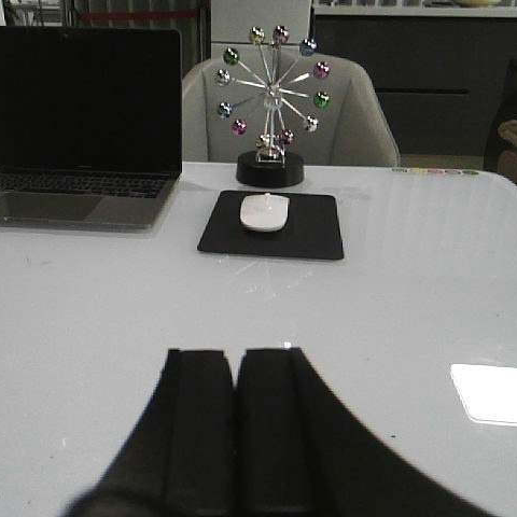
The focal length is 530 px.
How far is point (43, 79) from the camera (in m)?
0.791
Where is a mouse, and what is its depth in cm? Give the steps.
Position in the image: (263, 210)
Edges: (239, 212), (288, 212)
Span in pixels = 288 - 239 = 49 px
Physical span ~ 5.9 cm
Depth = focal length * physical span / span in pixels = 530 * 5.9 / 49 = 63.8 cm
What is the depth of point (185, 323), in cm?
46.3
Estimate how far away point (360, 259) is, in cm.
56.7
